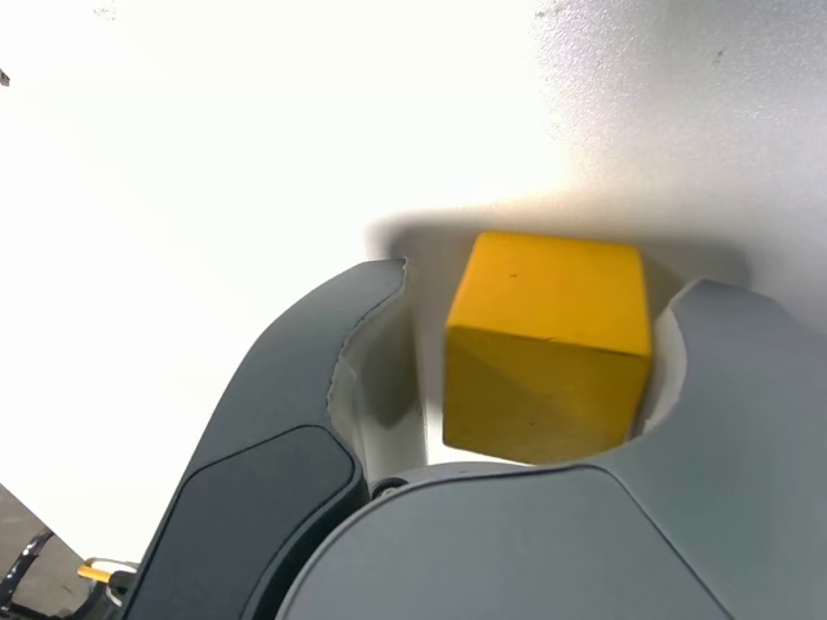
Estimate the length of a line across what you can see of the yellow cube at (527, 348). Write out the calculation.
Real size ≈ 3.8 cm
Edges: (446, 340), (650, 361)
Apparent size = √((650 - 446)² + (361 - 340)²) = 205 px
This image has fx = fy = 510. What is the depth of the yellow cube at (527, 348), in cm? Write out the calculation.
Depth = focal length · real size / apparent size = 510 · 3.8 / 205 = 9.5 cm
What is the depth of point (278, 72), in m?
0.118
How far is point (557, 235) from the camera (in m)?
0.123
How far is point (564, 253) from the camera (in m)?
0.116
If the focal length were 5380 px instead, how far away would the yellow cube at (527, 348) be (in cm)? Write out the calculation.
Depth = focal length · real size / apparent size = 5380 · 3.8 / 205 = 99.7 cm
